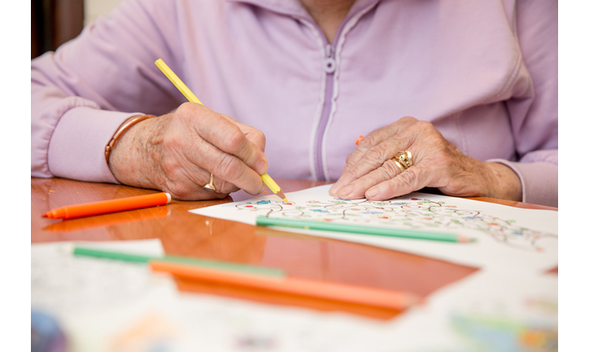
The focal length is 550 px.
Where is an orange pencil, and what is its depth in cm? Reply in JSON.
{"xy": [295, 287], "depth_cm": 28.9}
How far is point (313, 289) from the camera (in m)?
0.286
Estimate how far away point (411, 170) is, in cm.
52.3
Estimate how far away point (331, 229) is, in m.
0.388
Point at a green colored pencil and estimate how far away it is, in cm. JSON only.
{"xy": [361, 230], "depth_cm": 38.1}
